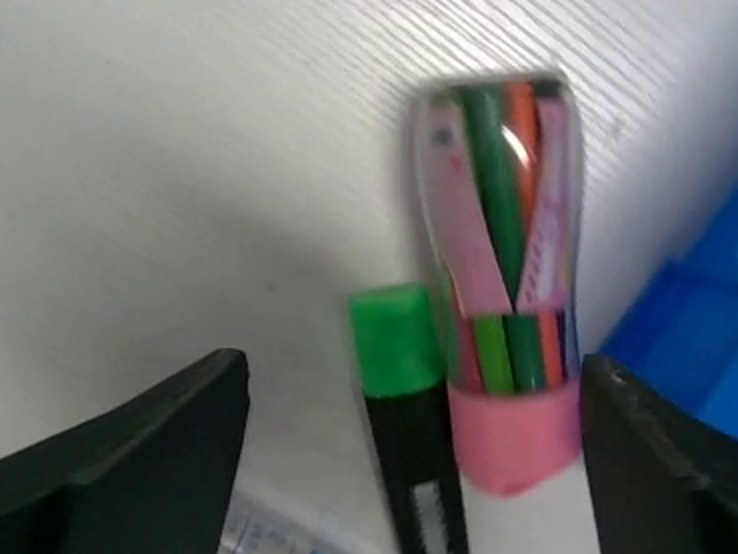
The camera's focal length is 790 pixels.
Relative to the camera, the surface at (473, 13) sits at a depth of 24.5 cm.
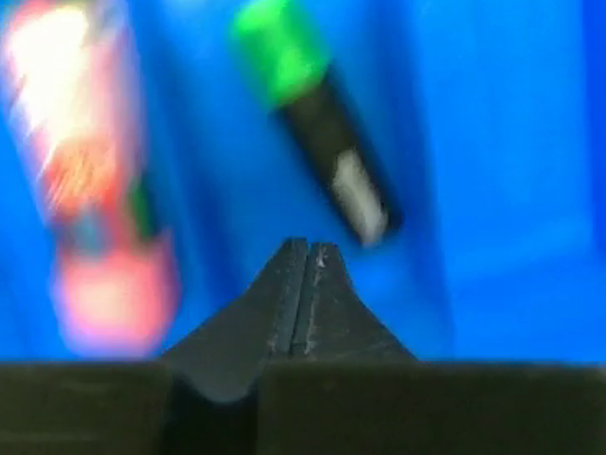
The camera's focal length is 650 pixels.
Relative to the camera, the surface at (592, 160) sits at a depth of 26.4 cm.
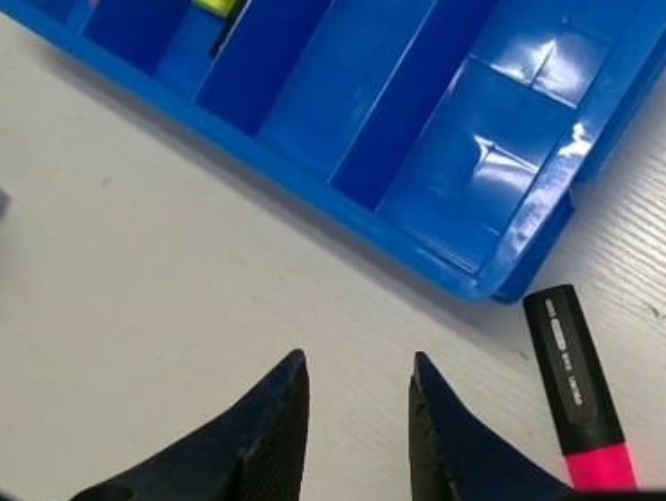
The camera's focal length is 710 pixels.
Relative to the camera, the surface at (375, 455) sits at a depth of 34.2 cm.
